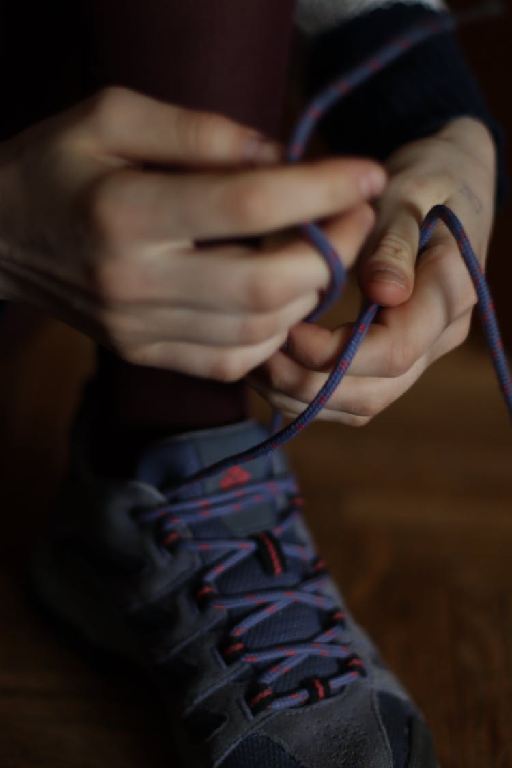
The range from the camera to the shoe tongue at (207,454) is 57 centimetres.
